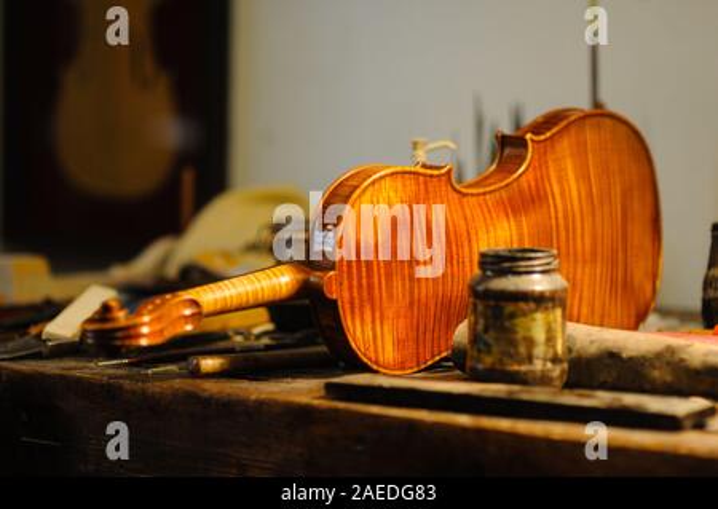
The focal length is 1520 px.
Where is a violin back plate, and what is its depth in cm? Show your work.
Pixel: (500, 209)
Edge pixels: (327, 292), (656, 187)
Size in the image = sqrt((656 - 327)**2 + (292 - 187)**2) = 345 px
Actual size ~ 30.8 cm
Depth = focal length * actual size / size in the image = 1520 * 30.8 / 345 = 135.7 cm
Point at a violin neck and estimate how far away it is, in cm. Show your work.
Pixel: (251, 289)
Edge pixels: (179, 294), (310, 275)
Size in the image = sqrt((310 - 179)**2 + (294 - 275)**2) = 132 px
Actual size ~ 10.4 cm
Depth = focal length * actual size / size in the image = 1520 * 10.4 / 132 = 119.8 cm
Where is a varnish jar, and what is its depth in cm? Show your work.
Pixel: (517, 318)
Edge pixels: (517, 249), (520, 383)
Size in the image = sqrt((520 - 517)**2 + (383 - 249)**2) = 134 px
Actual size ~ 10.0 cm
Depth = focal length * actual size / size in the image = 1520 * 10.0 / 134 = 113.4 cm
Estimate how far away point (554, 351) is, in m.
1.143
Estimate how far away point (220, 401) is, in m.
1.182
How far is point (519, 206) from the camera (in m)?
1.343
